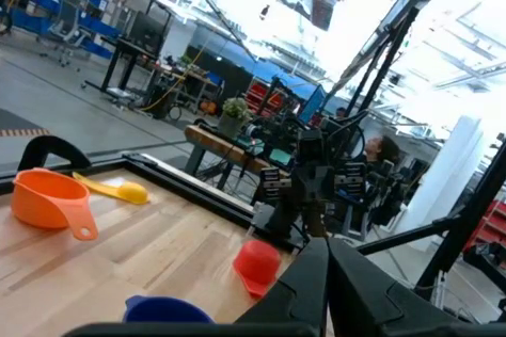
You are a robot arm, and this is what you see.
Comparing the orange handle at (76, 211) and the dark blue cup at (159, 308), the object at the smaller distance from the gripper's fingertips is the dark blue cup.
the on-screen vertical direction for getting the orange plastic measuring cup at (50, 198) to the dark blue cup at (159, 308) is down
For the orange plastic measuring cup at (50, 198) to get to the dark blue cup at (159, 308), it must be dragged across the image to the right.
